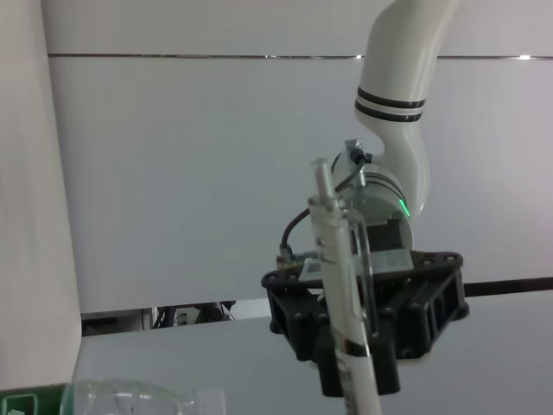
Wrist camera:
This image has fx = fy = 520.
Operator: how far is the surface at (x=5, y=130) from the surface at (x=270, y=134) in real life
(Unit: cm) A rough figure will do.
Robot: 39 cm
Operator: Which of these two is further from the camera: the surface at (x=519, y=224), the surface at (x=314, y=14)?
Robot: the surface at (x=519, y=224)
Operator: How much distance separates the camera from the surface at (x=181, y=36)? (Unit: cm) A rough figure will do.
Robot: 74 cm
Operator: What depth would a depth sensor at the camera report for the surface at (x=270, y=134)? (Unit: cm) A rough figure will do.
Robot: 81 cm
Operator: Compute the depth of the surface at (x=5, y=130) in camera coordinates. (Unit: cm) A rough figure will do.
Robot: 51 cm
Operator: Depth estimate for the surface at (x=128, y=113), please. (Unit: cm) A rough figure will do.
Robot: 76 cm
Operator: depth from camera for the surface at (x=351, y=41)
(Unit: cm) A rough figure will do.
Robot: 78 cm
